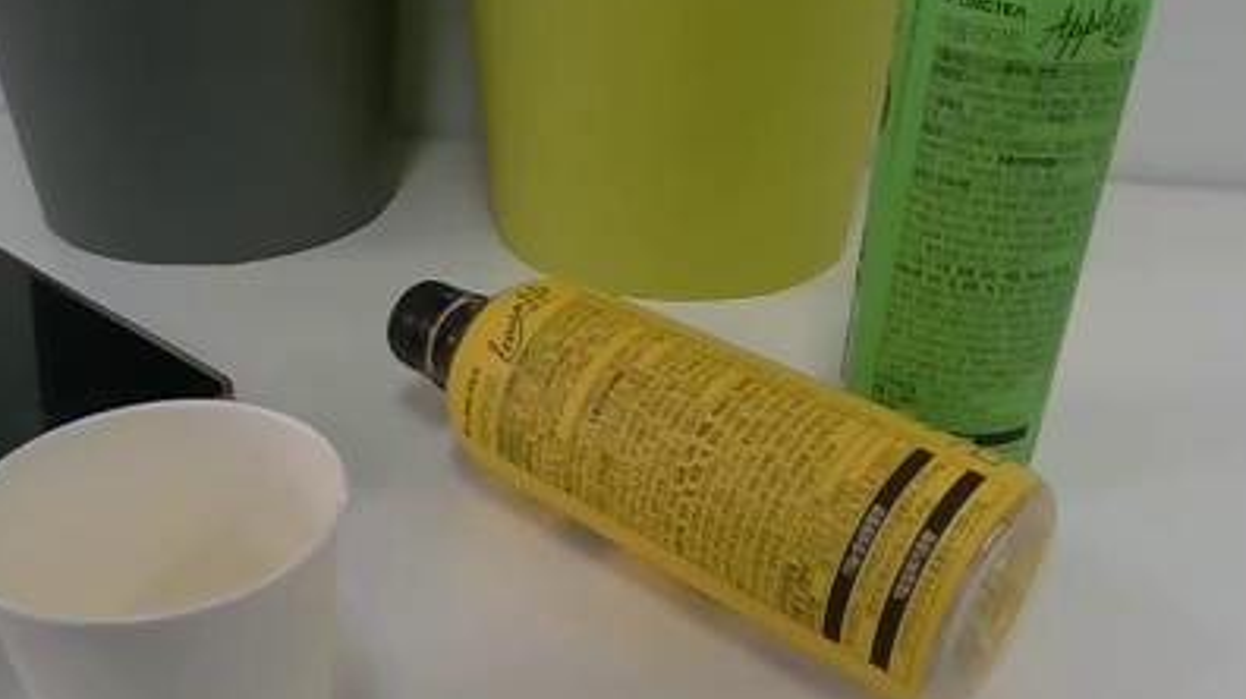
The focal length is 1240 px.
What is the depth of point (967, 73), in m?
0.310
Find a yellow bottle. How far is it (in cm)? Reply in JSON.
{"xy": [910, 565], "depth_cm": 27.3}
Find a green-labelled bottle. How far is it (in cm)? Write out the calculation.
Pixel: (1021, 26)
Opposite edges: (896, 47), (1121, 106)
Size in the image = √((1121 - 896)² + (106 - 47)²) = 233 px
Real size ≈ 5.9 cm
Distance from the camera = focal length · real size / size in the image = 1240 · 5.9 / 233 = 31.4 cm
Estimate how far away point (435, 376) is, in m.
0.382
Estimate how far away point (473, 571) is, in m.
0.348
